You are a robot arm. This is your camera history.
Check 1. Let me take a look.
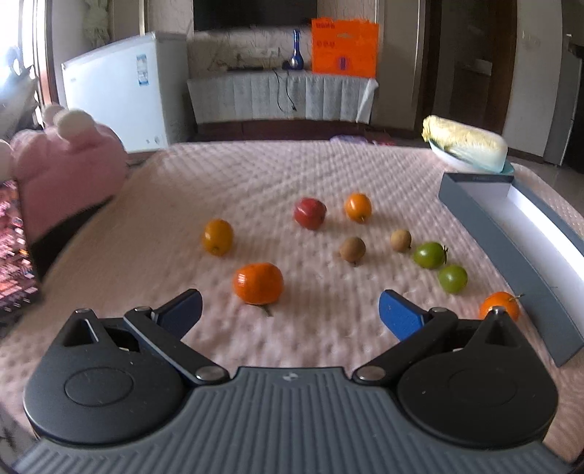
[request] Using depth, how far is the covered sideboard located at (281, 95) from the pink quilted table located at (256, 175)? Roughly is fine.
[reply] Roughly 1.41 m.
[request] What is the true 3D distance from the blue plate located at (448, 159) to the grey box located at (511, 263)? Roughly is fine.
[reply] Roughly 0.28 m.
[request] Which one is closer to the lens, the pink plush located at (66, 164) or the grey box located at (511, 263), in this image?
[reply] The grey box.
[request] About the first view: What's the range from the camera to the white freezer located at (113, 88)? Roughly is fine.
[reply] Roughly 1.30 m.
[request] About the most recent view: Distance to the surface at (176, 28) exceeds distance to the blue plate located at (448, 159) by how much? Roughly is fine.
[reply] Roughly 1.15 m.
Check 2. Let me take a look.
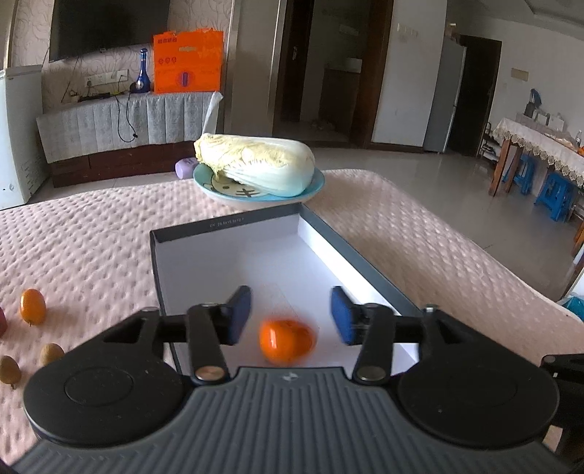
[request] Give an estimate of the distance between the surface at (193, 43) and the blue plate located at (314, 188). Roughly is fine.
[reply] Roughly 1.38 m.
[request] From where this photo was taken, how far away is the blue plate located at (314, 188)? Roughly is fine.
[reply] Roughly 0.41 m.
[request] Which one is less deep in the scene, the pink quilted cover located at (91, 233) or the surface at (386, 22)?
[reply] The pink quilted cover located at (91, 233).
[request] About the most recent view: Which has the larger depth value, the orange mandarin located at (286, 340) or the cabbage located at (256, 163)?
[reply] The cabbage.
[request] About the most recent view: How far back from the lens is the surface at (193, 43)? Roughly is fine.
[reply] Roughly 1.20 m.
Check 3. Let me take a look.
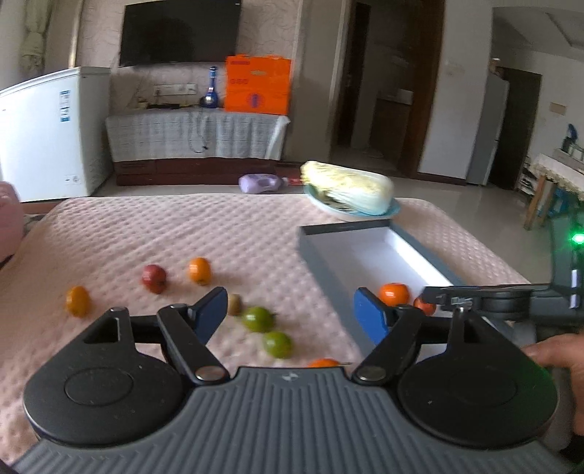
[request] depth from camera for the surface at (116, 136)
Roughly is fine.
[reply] Roughly 1.48 m.
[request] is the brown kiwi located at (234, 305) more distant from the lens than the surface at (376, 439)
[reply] Yes.
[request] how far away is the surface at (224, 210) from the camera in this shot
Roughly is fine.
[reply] Roughly 0.50 m.
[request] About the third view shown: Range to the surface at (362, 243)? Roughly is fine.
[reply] Roughly 0.45 m.
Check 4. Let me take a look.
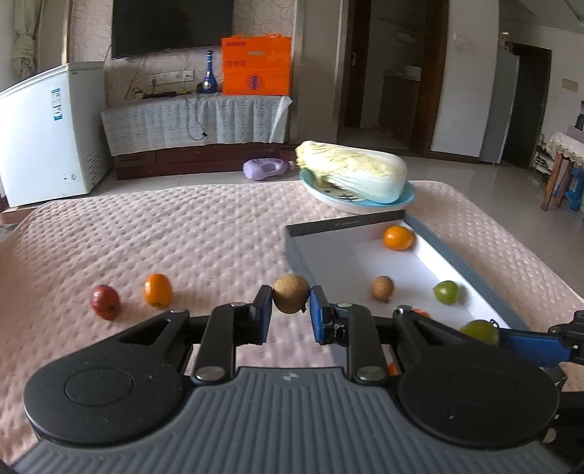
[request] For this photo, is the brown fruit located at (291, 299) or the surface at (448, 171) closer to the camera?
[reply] The brown fruit located at (291, 299).
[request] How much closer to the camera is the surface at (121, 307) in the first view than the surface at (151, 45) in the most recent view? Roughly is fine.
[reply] 1.22 m.
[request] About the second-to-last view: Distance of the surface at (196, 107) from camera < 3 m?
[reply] Yes.
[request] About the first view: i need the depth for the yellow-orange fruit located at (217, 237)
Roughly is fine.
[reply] Roughly 0.26 m.
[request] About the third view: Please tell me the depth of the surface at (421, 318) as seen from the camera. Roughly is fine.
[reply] Roughly 0.09 m.
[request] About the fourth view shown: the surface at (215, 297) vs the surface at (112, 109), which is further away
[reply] The surface at (112, 109).
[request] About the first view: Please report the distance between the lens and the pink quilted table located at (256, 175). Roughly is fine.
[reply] Roughly 0.41 m.
